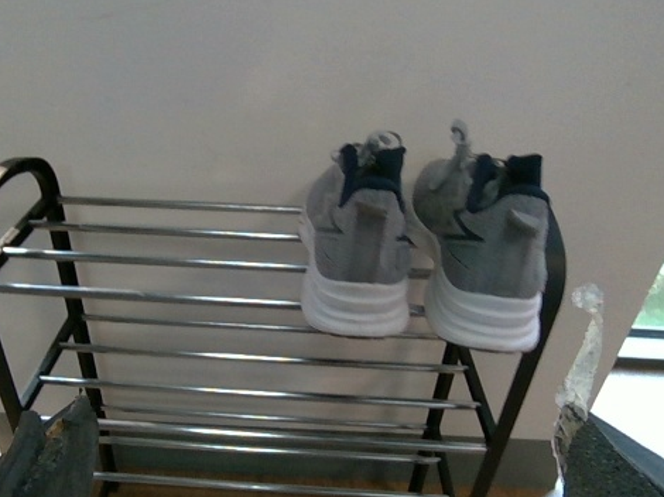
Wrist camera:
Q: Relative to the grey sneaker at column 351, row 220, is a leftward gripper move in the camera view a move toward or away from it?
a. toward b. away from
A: b
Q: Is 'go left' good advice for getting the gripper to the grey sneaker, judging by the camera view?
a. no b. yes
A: a
